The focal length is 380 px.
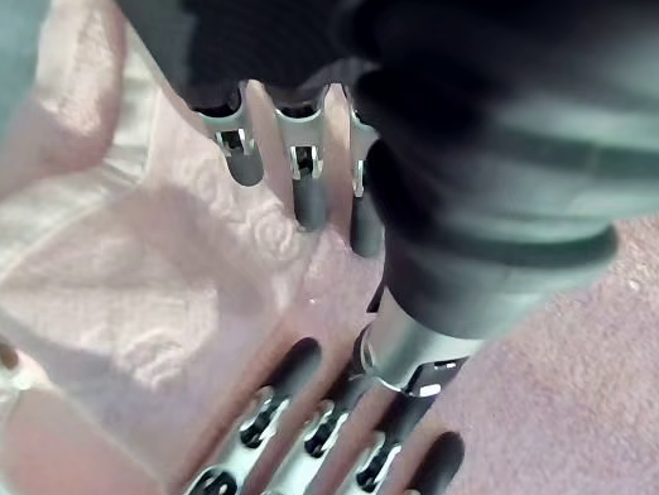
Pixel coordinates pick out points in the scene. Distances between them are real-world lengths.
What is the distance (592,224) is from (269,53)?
0.067 meters

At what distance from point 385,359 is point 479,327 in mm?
33

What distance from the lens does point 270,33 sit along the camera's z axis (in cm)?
7.2

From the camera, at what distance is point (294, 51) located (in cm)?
7.5

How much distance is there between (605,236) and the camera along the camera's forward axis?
0.064m

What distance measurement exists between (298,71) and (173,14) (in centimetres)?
2.7

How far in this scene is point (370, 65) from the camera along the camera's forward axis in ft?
0.216

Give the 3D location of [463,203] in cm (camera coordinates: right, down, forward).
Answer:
(2.2, -0.7, 6.0)

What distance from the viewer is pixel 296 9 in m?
0.065

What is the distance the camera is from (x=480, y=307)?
74mm

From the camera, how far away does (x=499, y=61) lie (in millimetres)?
48

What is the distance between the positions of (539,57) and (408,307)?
2.18 inches

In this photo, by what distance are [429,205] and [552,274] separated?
0.025 m

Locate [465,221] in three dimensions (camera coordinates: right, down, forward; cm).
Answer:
(2.3, -0.4, 6.3)

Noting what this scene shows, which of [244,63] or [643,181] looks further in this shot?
[244,63]

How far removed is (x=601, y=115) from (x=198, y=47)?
0.078 meters

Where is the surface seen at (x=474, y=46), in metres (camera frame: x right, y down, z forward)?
(0.019, -0.026, 0.049)

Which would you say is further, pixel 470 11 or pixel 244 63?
pixel 244 63

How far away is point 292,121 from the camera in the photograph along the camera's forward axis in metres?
0.139

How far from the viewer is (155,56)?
95mm
